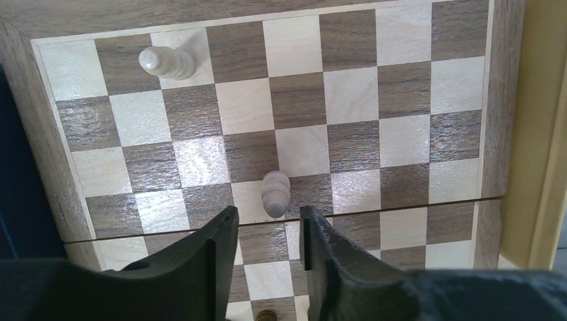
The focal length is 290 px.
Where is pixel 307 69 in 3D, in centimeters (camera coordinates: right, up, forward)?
(1.1, 5.3, 16.1)

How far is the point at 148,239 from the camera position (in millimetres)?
186

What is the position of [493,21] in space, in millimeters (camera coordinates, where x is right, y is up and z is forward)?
(113, 78, 156)

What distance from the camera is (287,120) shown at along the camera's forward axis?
6.61 inches

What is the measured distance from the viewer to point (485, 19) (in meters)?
0.155

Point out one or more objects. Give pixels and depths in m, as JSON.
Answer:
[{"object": "board", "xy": [400, 141], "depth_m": 0.172}]

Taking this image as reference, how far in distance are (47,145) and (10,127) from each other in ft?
0.062

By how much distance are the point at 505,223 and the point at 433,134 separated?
81 millimetres

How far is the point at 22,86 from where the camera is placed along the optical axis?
16.0 cm

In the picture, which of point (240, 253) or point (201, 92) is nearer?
point (201, 92)

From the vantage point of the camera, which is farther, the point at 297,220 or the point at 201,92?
the point at 297,220

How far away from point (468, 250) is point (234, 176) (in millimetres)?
165

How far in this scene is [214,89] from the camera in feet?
0.534

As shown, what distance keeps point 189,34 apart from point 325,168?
0.353ft

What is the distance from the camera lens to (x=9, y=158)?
158 mm

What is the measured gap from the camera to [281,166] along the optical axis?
175mm

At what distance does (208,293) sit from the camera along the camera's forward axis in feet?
0.272

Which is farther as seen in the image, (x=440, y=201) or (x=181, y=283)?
(x=440, y=201)
